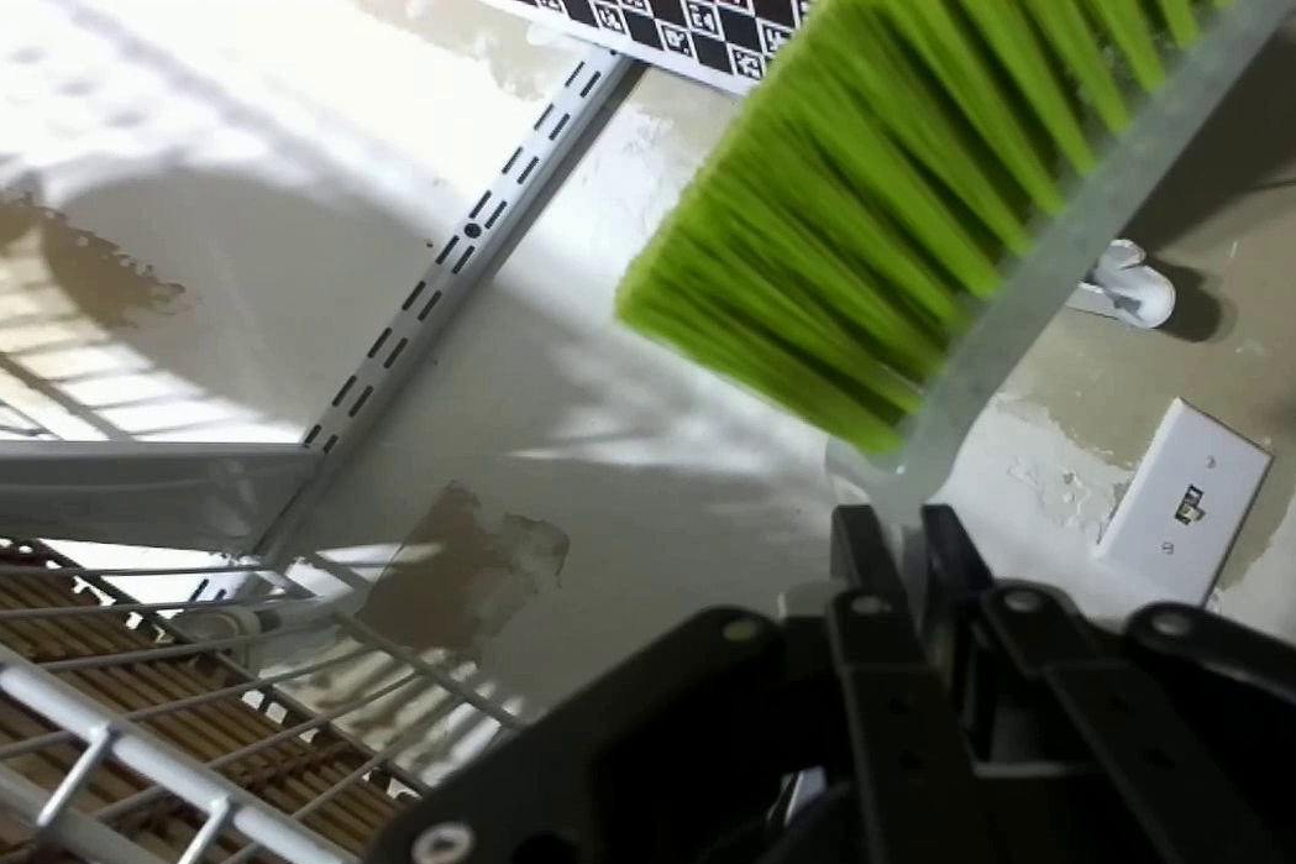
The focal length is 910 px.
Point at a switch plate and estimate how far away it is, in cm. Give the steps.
Position in the image: (1178, 520)
Endpoints: (1141, 591), (1227, 427)
Apparent size = √((1227 - 1141)² + (591 - 427)²) = 185 px
True size ≈ 11.4 cm
Distance = focal length × true size / apparent size = 910 × 11.4 / 185 = 56.1 cm
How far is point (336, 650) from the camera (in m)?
0.48
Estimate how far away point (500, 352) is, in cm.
52.5
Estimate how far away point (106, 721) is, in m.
0.17
